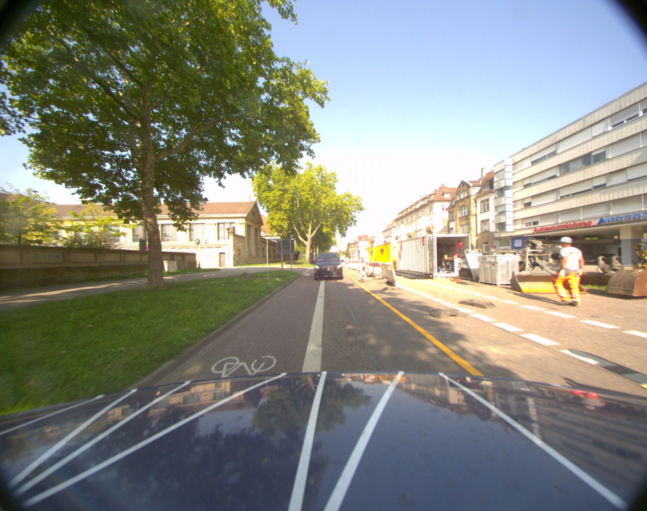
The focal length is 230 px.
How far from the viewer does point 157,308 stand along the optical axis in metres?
6.20

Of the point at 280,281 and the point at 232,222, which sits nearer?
the point at 280,281

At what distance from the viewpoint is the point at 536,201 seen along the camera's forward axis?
1192 inches

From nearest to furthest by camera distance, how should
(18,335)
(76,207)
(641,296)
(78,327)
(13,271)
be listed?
(18,335) → (78,327) → (641,296) → (13,271) → (76,207)

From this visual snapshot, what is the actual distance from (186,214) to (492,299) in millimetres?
13954

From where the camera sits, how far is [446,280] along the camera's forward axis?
520 inches

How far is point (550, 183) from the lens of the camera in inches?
1109

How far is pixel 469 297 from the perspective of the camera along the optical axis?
8087 mm

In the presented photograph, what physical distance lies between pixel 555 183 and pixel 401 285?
30.4 m

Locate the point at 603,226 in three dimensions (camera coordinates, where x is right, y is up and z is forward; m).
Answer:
(28.13, 3.16, 22.92)

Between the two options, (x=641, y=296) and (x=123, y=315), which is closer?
(x=123, y=315)

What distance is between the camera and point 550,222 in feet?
93.5

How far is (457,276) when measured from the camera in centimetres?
1378

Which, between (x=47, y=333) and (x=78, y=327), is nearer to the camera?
(x=47, y=333)

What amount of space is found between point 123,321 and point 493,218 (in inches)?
1848

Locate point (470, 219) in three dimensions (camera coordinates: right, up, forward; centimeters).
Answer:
(2711, 708, 4223)

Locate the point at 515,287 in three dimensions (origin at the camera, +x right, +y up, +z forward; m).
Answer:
(7.09, -1.11, 8.47)

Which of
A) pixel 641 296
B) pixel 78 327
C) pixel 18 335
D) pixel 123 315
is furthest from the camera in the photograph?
pixel 641 296

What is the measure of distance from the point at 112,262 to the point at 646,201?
4160cm

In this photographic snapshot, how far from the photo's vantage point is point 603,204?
75.5 feet

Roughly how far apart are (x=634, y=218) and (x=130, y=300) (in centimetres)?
3685

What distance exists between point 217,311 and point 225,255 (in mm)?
27926

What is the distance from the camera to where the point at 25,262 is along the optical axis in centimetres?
947
